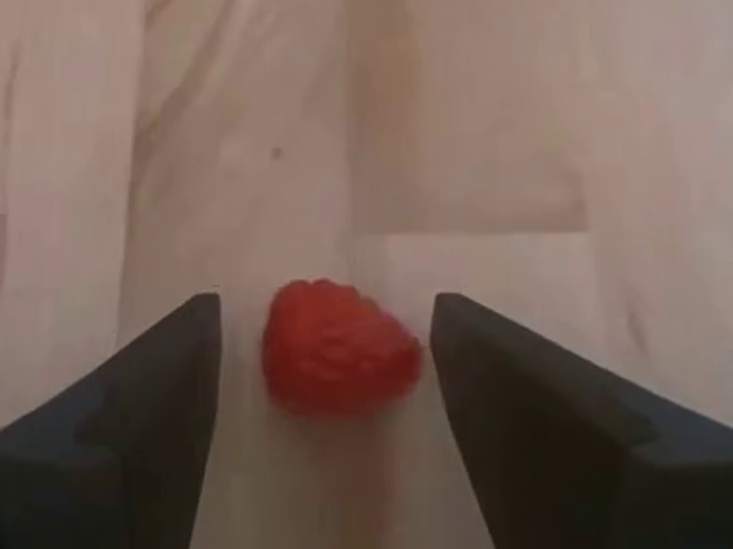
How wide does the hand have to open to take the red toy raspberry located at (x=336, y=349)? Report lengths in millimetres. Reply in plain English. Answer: 28 millimeters
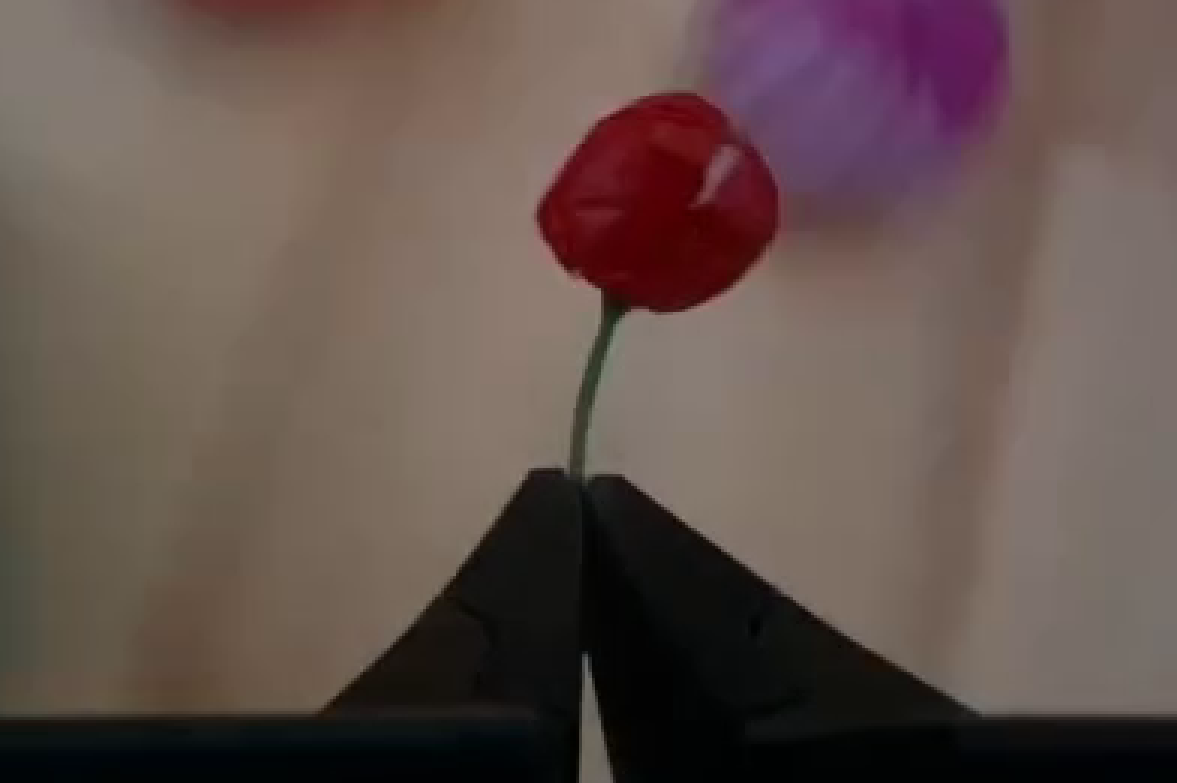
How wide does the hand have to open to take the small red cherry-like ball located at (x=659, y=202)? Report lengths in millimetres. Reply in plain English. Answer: 23 millimeters
